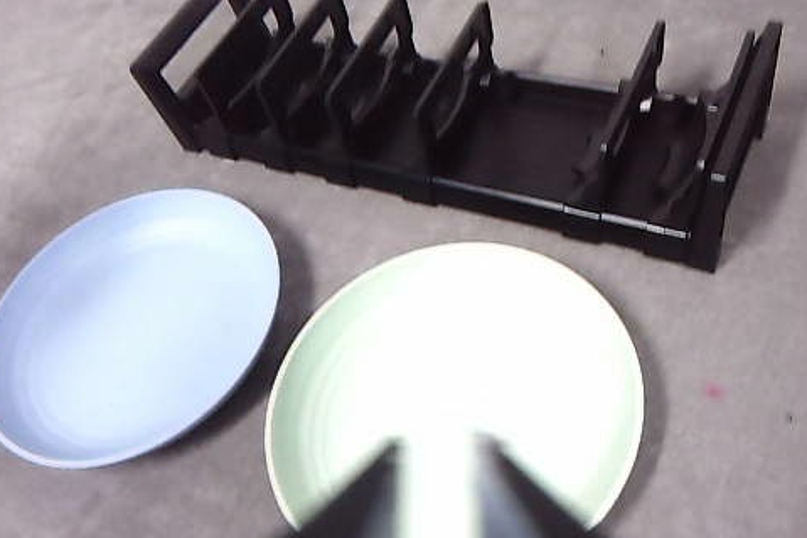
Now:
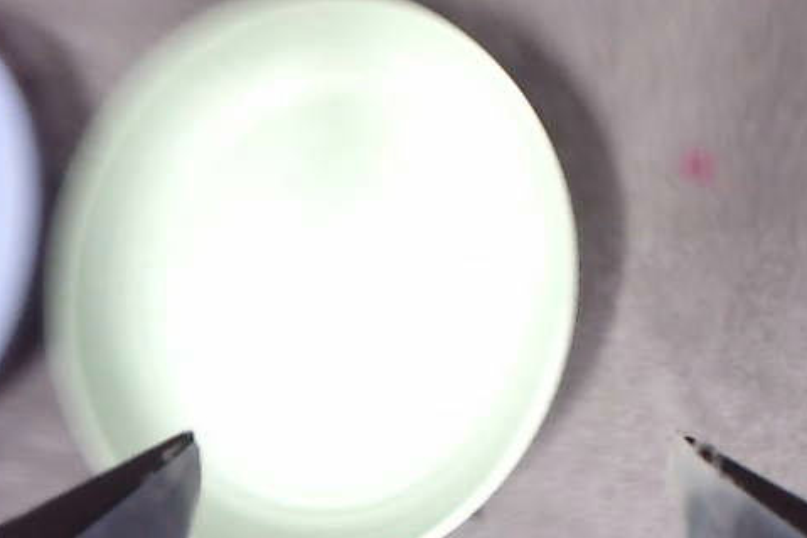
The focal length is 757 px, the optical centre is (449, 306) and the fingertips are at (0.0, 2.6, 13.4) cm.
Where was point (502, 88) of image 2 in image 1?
[606, 323]
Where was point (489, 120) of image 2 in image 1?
[592, 340]
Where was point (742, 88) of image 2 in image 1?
[743, 356]
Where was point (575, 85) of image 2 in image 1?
[645, 335]
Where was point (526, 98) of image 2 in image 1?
[625, 327]
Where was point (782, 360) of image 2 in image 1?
[759, 513]
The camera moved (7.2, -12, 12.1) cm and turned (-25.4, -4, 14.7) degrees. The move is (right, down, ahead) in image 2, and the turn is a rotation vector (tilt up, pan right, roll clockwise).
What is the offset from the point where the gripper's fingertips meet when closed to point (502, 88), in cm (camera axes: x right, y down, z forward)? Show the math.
In image 1: (606, 323)
Lens distortion: small
With the camera's turn undone = (606, 323) rotated by (25.4, 4, -14.7) degrees = (635, -88)
Parallax in y = -88 - 88 = -176 px
Pixels from centre = -88 - 306 = -394 px
Depth = (focal length · move down - pixels from centre · move ahead) / parallax = (757 · (-12) - (-394) · 12.1) / (-176) = (-9084 - (-4767.4)) / (-176) = -4316.6 / (-176) = 24.5 cm
Right of the camera = (x - centre x) · depth / focal length = (502 - 449) · 24.5 / 757 = 1.7 cm
Down from the camera = (y - centre y) · depth / focal length = (88 - 306) · 24.5 / 757 = -7.1 cm
From the fingertips = (right, down, depth) - fingertips = (1.7, -7.1, 24.5) - (0.0, 2.6, 13.4) = (1.7, -9.7, 11.1) cm
Between the fingers? no
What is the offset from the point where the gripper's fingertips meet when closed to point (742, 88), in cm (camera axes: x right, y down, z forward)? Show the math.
In image 1: (743, 356)
Lens distortion: small
With the camera's turn undone = (743, 356) rotated by (25.4, 4, -14.7) degrees = (795, -93)
Parallax in y = -93 - 88 = -181 px
Pixels from centre = -93 - 306 = -399 px
Depth = (focal length · move down - pixels from centre · move ahead) / parallax = (757 · (-12) - (-399) · 12.1) / (-181) = (-9084 - (-4827.9)) / (-181) = -4256.1 / (-181) = 23.5 cm
Right of the camera = (x - centre x) · depth / focal length = (742 - 449) · 23.5 / 757 = 9.1 cm
Down from the camera = (y - centre y) · depth / focal length = (88 - 306) · 23.5 / 757 = -6.8 cm
From the fingertips = (right, down, depth) - fingertips = (9.1, -6.8, 23.5) - (0.0, 2.6, 13.4) = (9.1, -9.4, 10.1) cm
Between the fingers? no
